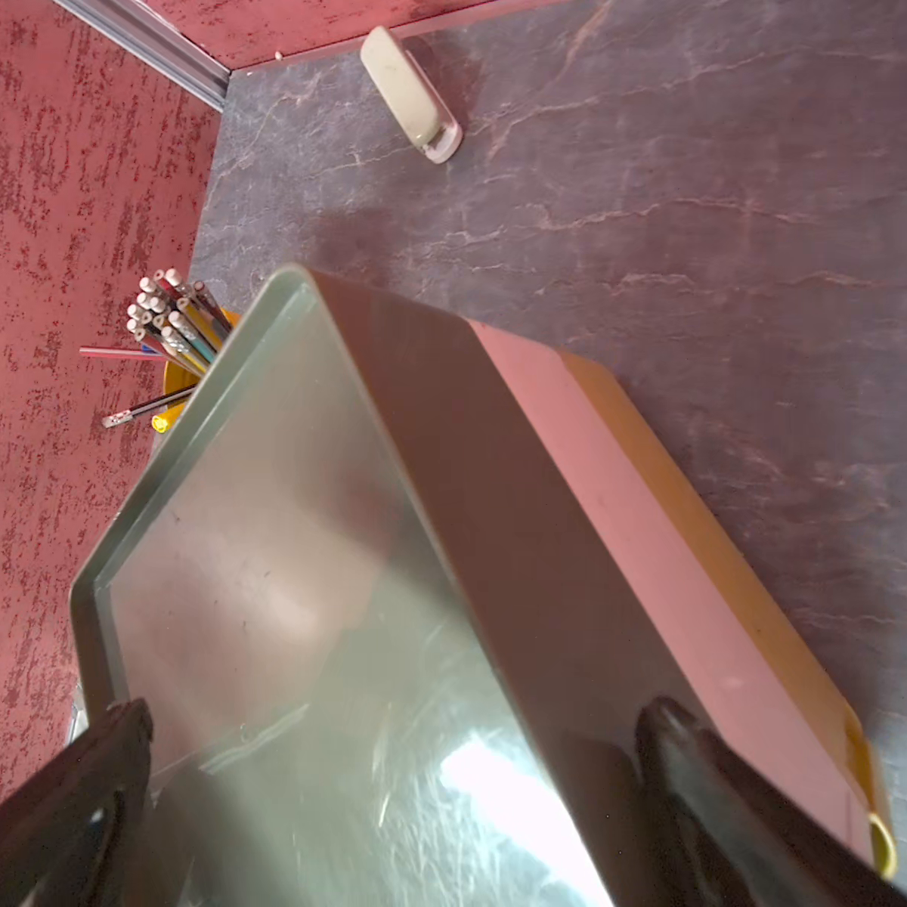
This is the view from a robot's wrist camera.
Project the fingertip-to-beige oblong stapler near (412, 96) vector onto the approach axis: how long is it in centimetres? 36.0 centimeters
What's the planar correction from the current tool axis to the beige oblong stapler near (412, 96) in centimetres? 1.7 centimeters right, then 13.2 centimeters up
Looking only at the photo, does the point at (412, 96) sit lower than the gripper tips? no
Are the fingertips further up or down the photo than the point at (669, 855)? up
